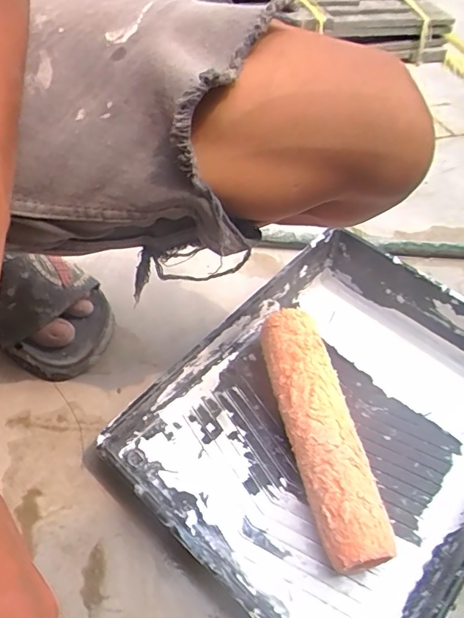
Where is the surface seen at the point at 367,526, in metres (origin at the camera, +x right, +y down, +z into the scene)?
(0.099, 0.160, 0.354)

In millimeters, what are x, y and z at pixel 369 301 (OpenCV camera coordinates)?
(166, -9, 581)

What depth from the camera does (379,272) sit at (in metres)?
0.554

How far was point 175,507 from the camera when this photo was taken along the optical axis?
399 millimetres

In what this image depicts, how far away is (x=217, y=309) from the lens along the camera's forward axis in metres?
0.568

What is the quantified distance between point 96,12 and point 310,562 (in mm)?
407

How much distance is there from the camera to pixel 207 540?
0.385 metres

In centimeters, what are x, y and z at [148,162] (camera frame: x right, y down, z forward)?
(-4.7, -8.3, 27.4)

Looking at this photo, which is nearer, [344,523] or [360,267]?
[344,523]

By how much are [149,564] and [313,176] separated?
1.049 ft

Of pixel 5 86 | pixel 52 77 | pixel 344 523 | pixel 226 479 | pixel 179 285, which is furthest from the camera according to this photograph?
pixel 179 285

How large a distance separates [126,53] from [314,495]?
33.3cm

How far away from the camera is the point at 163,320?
54.8 cm

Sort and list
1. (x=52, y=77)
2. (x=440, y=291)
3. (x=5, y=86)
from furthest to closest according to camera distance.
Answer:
(x=440, y=291) > (x=52, y=77) > (x=5, y=86)

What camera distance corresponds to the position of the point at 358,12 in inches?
39.64

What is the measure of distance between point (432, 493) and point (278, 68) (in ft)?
1.227

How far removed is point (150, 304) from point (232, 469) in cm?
22.1

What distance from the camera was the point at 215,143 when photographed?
0.902ft

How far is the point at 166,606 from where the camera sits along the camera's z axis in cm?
36.8

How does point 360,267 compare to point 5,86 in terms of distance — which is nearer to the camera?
point 5,86

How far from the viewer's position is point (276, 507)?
404 millimetres

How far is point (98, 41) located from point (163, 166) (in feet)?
0.258

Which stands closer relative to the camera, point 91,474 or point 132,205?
point 132,205
